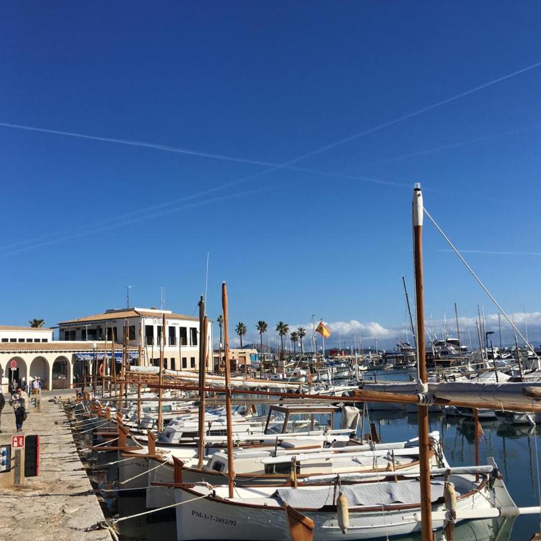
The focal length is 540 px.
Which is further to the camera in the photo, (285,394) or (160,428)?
(160,428)

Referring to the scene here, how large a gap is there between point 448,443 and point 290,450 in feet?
61.3

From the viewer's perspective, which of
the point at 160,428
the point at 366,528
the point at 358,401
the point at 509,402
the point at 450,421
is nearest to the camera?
the point at 509,402

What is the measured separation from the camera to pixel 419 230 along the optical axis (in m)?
8.36

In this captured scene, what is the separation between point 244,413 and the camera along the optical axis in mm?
32635

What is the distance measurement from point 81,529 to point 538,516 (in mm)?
13591

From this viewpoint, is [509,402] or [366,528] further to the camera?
[366,528]

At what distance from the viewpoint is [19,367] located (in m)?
49.9

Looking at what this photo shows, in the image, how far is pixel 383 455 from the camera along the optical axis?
56.6ft

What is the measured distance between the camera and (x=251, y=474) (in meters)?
15.6

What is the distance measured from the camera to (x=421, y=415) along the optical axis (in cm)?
815

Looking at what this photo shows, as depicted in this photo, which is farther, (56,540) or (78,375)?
(78,375)

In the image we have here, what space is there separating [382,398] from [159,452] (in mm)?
12677

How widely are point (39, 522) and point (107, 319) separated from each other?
181 feet

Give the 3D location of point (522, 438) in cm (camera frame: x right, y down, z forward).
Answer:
(1555, 1034, 3343)

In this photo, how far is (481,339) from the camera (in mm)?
71719

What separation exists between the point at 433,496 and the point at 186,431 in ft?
40.3

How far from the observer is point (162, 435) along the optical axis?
23342 millimetres

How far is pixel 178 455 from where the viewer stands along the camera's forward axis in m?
19.4

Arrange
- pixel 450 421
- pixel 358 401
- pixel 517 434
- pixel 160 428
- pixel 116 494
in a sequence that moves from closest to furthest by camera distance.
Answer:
pixel 358 401 → pixel 116 494 → pixel 160 428 → pixel 517 434 → pixel 450 421

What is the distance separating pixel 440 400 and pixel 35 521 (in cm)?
877

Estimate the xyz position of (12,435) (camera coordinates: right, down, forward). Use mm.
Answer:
(-6627, 4227, 13853)

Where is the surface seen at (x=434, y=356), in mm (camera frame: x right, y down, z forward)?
(16054, 8454, 53051)
